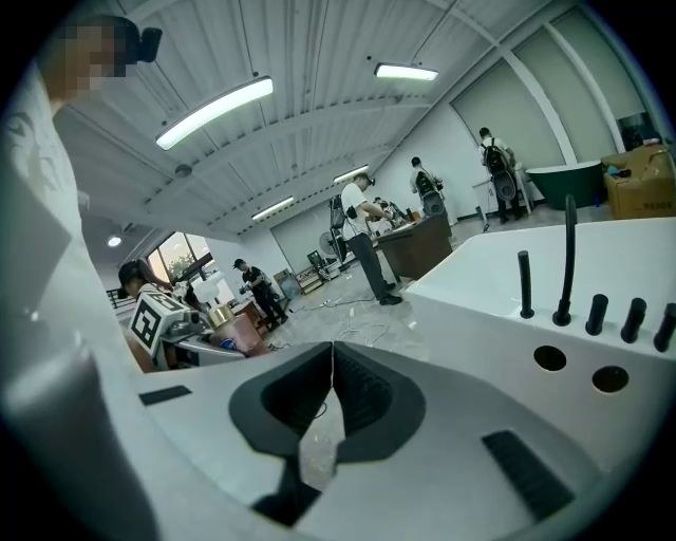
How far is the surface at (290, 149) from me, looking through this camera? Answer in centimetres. 256
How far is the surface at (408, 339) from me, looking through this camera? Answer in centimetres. 120
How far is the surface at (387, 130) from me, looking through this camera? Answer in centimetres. 327
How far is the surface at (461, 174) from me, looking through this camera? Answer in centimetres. 286
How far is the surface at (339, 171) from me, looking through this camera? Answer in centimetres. 423
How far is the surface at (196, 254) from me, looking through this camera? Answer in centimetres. 450
